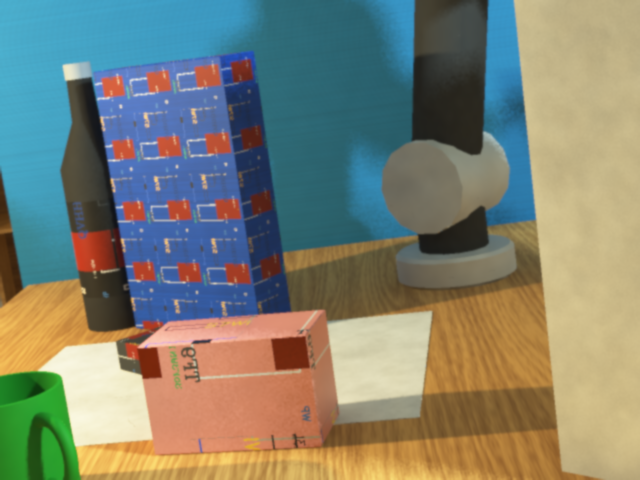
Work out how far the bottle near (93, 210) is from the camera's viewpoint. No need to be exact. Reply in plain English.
From where the picture was taken, the bottle near (93, 210) is about 1.3 m away.

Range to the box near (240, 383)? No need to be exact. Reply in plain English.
From the lens, the box near (240, 383) is about 0.9 m away.

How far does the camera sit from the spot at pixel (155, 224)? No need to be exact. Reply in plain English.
The z-distance from the camera to the spot at pixel (155, 224) is 1.2 m.

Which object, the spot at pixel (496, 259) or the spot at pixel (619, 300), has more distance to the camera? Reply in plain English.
Of the two, the spot at pixel (496, 259) and the spot at pixel (619, 300), the farther is the spot at pixel (496, 259).

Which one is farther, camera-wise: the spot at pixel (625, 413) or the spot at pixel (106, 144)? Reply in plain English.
Measured from the camera, the farther of the spot at pixel (625, 413) and the spot at pixel (106, 144) is the spot at pixel (106, 144).

